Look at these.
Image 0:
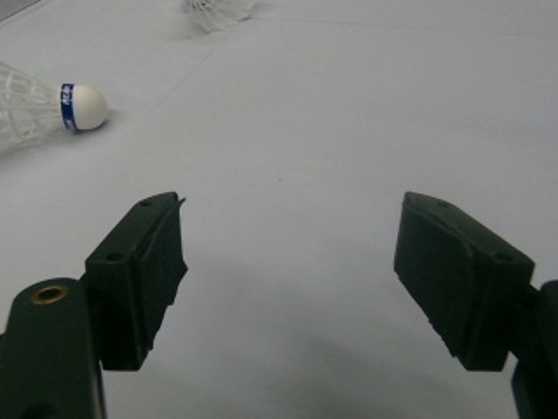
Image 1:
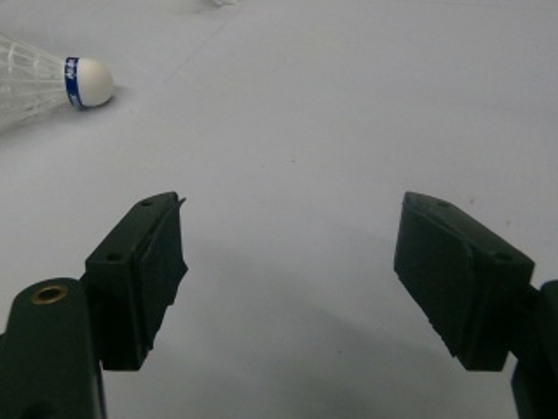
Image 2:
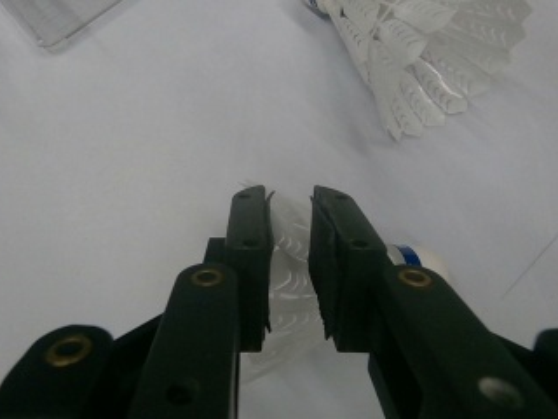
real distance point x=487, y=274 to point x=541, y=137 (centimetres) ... 7.0
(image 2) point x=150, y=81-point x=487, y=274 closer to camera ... point x=487, y=274
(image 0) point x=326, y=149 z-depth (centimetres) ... 19.2
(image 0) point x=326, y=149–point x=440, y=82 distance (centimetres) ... 9.0
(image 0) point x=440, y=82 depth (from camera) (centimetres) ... 22.7
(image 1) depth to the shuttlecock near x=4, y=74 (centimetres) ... 17.9
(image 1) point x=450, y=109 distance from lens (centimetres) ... 18.8
